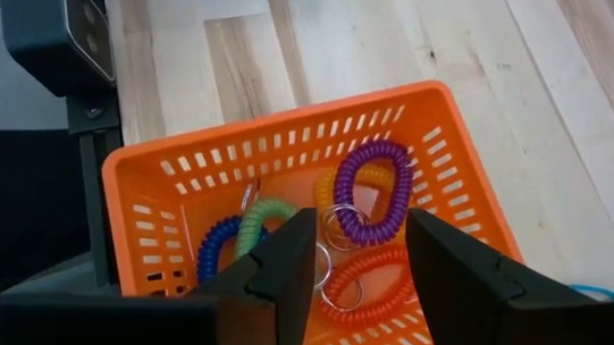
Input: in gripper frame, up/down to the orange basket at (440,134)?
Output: Up by 0.4 centimetres
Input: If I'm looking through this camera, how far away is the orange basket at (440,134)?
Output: About 18.0 centimetres
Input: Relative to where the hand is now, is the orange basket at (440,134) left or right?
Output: Right
